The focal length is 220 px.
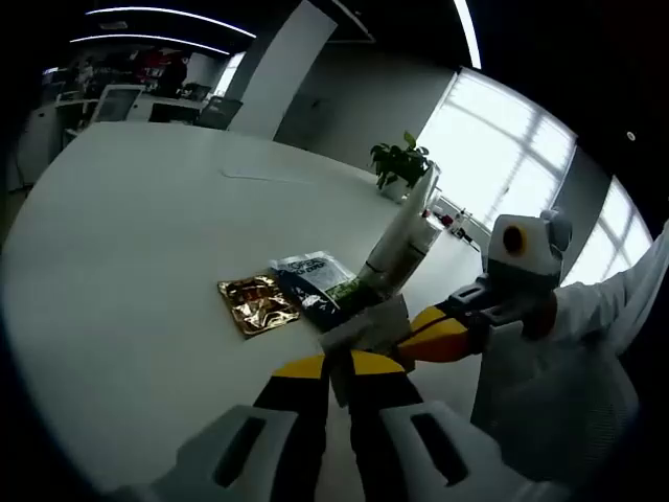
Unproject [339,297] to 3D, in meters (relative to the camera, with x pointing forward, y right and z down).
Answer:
(0.249, 0.000, 0.053)

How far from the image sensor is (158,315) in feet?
0.412

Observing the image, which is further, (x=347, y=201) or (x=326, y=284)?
(x=347, y=201)

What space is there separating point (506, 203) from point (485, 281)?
243.5 cm

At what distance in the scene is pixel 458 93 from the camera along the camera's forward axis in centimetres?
188.6

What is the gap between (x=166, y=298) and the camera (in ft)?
0.463

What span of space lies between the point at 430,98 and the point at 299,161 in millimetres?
2302

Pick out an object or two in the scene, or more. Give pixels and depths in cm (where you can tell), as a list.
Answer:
- thin grey sachet [367, 322]: 12.8 cm
- potted plant [404, 161]: 97.9 cm
- blue-and-white pouch [313, 276]: 26.0 cm
- gold sachet [253, 303]: 18.8 cm
- tall white tube [404, 230]: 25.7 cm
- white table [125, 261]

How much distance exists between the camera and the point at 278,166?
24.37 inches

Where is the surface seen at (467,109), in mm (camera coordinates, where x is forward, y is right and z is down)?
(1881, 1520, -1681)

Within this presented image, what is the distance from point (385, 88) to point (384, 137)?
75.7cm

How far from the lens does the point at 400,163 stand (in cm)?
98.5

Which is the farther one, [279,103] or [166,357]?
[279,103]

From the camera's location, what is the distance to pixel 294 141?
3115 millimetres

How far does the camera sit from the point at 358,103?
8.228ft

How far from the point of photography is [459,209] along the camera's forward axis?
2168 mm

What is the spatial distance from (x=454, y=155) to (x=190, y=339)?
269.8cm

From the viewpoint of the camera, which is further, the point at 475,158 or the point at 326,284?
the point at 475,158
